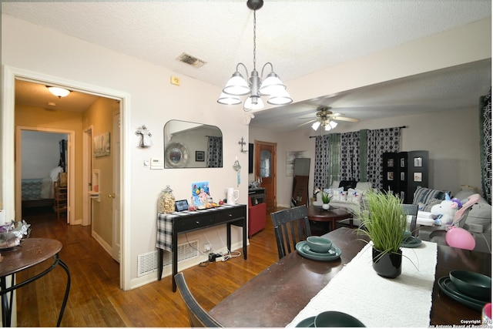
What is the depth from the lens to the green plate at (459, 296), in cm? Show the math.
Edges: (438, 280), (481, 309)
Real size across the view ≈ 20.7 cm
Apparent size = sqrt((481 - 438)^2 + (309 - 280)^2) = 52 px
Focal length ≈ 220 px
Distance = focal length * real size / apparent size = 220 * 20.7 / 52 = 87.6 cm
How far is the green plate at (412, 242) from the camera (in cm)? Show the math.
Edges: (402, 241), (421, 243)
Real size across the view ≈ 13.1 cm
Apparent size = sqrt((421 - 402)^2 + (243 - 241)^2) = 19 px
Distance = focal length * real size / apparent size = 220 * 13.1 / 19 = 151.7 cm
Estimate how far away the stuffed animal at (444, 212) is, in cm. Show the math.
Edges: (430, 209), (458, 209)
Real size across the view ≈ 31.3 cm
Apparent size = 458 - 430 = 28 px
Distance = focal length * real size / apparent size = 220 * 31.3 / 28 = 245.9 cm
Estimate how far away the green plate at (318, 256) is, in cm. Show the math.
Edges: (295, 248), (340, 254)
Real size across the view ≈ 27.6 cm
Apparent size = sqrt((340 - 295)^2 + (254 - 248)^2) = 45 px
Distance = focal length * real size / apparent size = 220 * 27.6 / 45 = 134.9 cm
